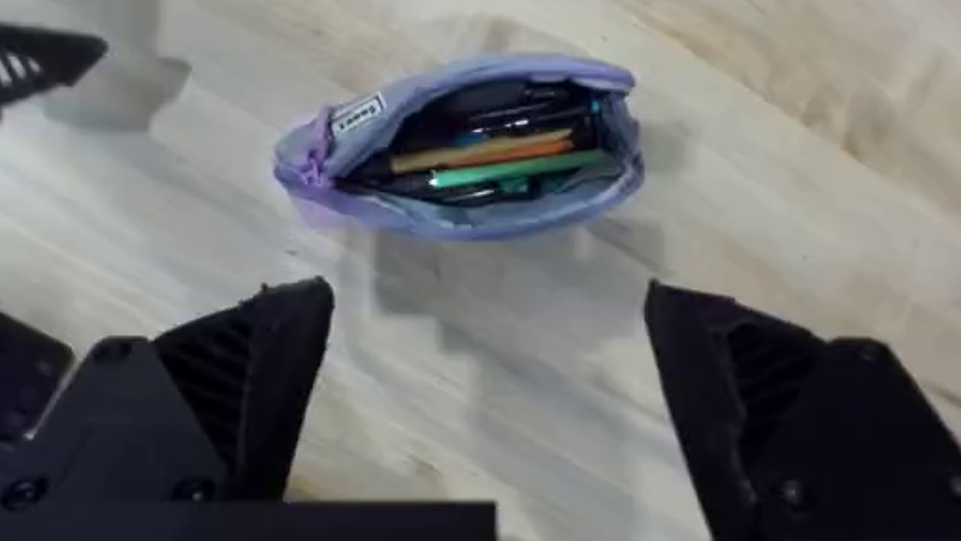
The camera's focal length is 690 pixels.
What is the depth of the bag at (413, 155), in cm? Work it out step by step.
Actual size ≈ 21.3 cm
Edge pixels: (275, 170), (636, 131)
Apparent size = √((636 - 275)² + (170 - 131)²) = 363 px
Depth = focal length · actual size / apparent size = 690 · 21.3 / 363 = 40.5 cm
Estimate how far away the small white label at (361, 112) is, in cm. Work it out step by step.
Actual size ≈ 3.4 cm
Edge pixels: (332, 127), (384, 101)
Apparent size = √((384 - 332)² + (127 - 101)²) = 58 px
Depth = focal length · actual size / apparent size = 690 · 3.4 / 58 = 40.4 cm
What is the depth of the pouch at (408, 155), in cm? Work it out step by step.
Actual size ≈ 21.3 cm
Edge pixels: (275, 170), (636, 131)
Apparent size = √((636 - 275)² + (170 - 131)²) = 363 px
Depth = focal length · actual size / apparent size = 690 · 21.3 / 363 = 40.5 cm
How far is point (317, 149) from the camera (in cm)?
37.2
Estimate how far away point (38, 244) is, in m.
0.449
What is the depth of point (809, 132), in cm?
46.7
